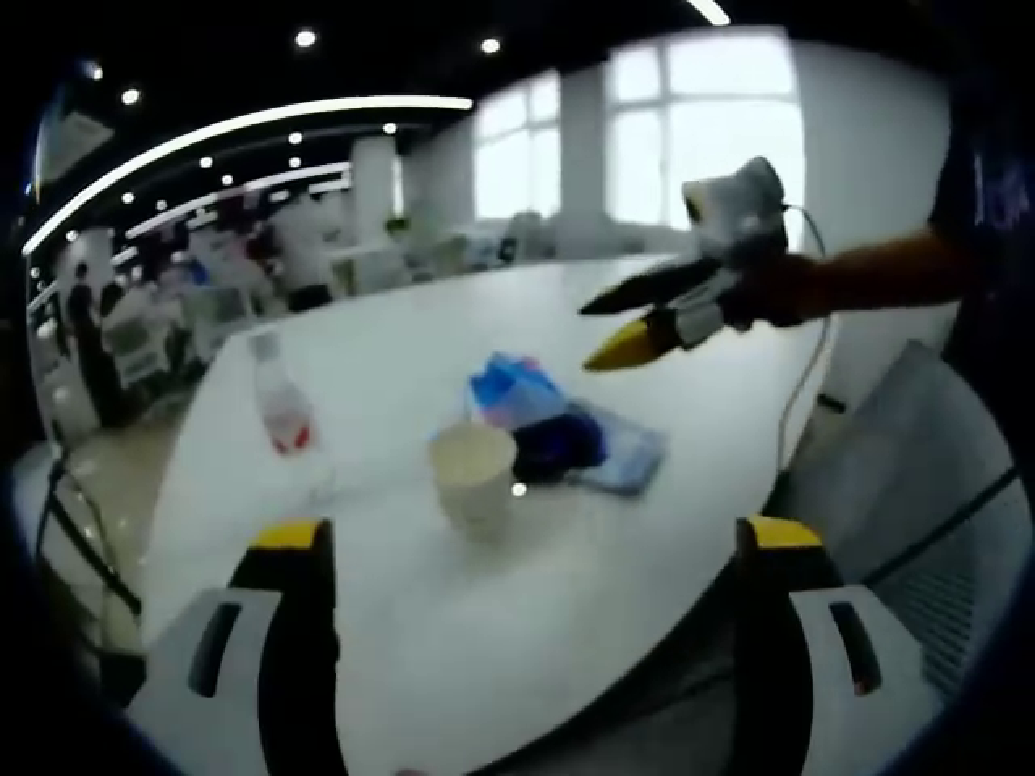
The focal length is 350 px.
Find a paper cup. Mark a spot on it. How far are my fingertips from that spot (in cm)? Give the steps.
Where the fingertips would meet: at (525, 512), depth ≈ 12.4 cm
Paper cup: at (473, 456), depth ≈ 24.5 cm
Forward = object depth - fingertip depth = 24.5 - 12.4 = 12.1 cm
Right of the fingertips ≈ -4.0 cm
Down from the fingertips ≈ 0.6 cm
Straight-line distance = √(forward² + right² + down²) = √(12.1² + (-4.0)² + 0.6²) = 12.8 cm
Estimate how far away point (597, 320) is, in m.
0.79
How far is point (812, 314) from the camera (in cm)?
20.6
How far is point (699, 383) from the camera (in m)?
0.51
